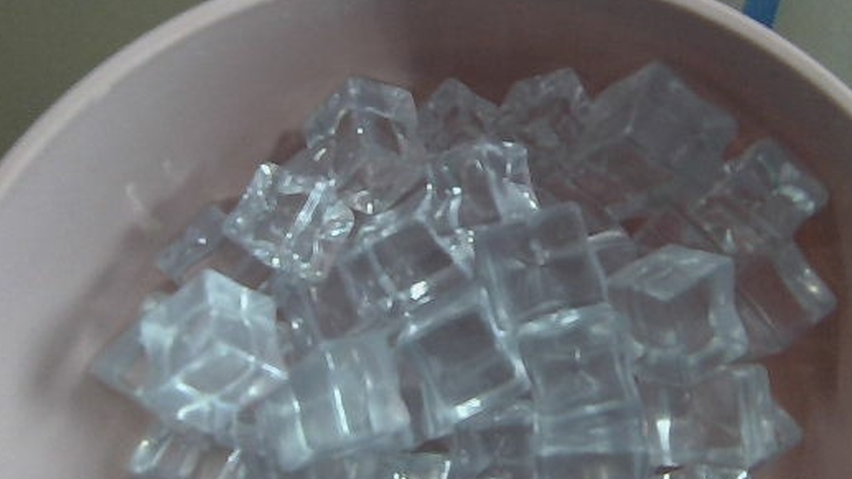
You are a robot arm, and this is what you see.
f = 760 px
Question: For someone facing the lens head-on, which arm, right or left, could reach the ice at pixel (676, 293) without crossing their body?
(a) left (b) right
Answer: (a)

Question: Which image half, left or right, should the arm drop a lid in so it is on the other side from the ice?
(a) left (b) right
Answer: (a)

